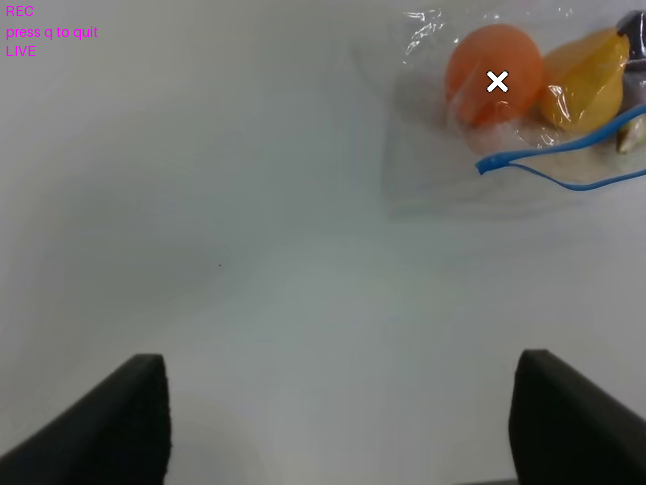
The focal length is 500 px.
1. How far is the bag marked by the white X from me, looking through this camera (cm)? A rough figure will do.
40
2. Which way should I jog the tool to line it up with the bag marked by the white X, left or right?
right
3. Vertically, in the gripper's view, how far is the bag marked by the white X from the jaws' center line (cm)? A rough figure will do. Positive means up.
4
